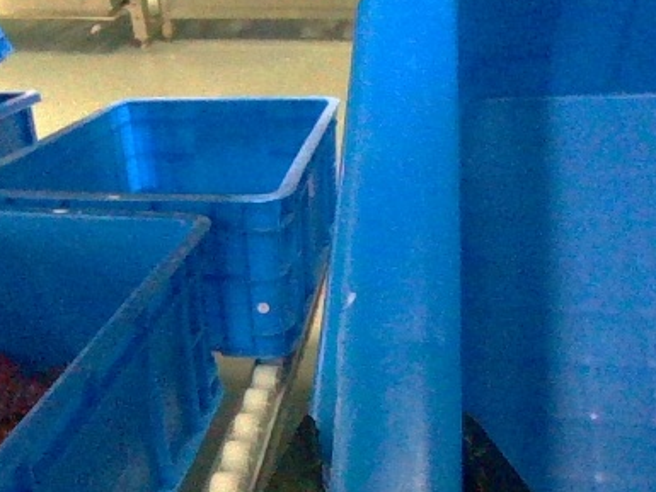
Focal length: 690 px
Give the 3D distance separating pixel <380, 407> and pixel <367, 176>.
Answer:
Approx. 3.8 centimetres.
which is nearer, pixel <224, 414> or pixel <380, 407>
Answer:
Pixel <380, 407>.
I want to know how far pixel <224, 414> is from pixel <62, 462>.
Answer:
Approx. 28.7 centimetres.
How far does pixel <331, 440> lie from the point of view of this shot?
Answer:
Approx. 8.5 centimetres.
